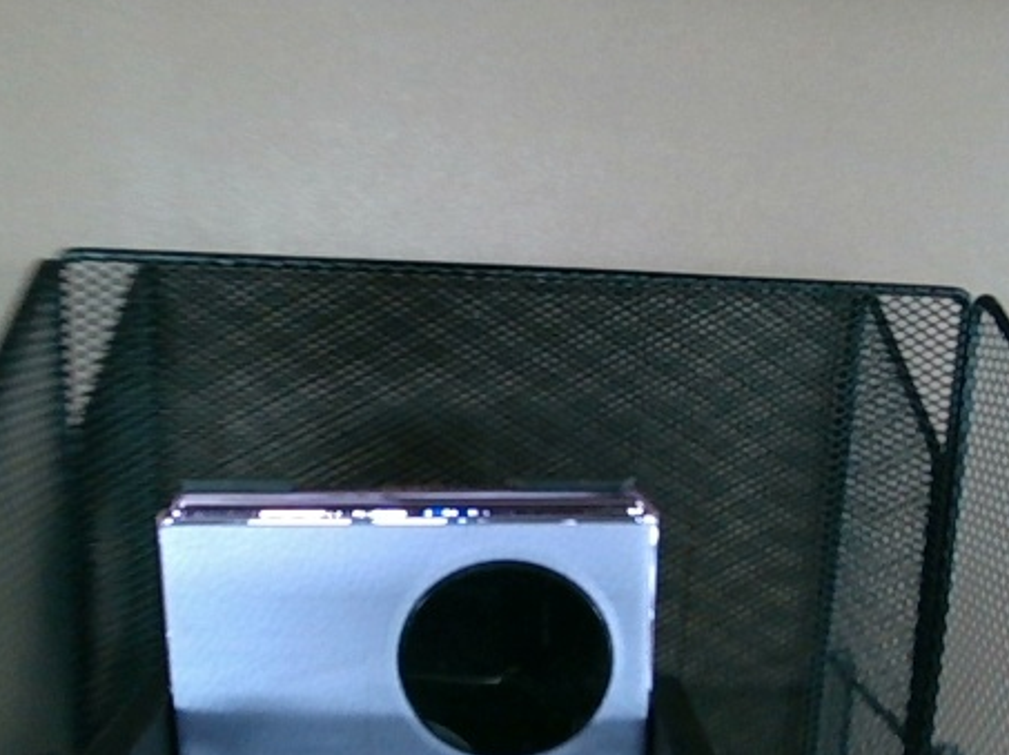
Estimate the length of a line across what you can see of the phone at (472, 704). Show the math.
Actual span ≈ 7.6 cm
Edges: (174, 708), (650, 703)
Span in the image = √((650 − 174)² + (708 − 703)²) = 476 px
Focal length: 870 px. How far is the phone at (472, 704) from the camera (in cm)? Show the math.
Distance from the camera = focal length × actual span / span in the image = 870 × 7.6 / 476 = 13.9 cm
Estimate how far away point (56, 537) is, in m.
0.212
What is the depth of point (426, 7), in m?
0.277
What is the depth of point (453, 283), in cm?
28.7
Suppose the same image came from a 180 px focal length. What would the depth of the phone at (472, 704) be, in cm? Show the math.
Distance from the camera = focal length × actual span / span in the image = 180 × 7.6 / 476 = 2.9 cm
